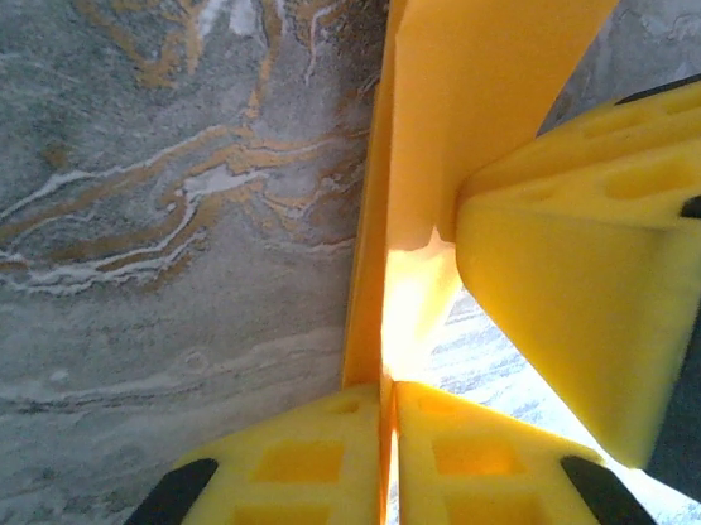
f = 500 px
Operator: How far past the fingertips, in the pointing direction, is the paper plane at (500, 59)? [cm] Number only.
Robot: 1.6
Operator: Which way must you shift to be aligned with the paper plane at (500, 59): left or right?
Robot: right
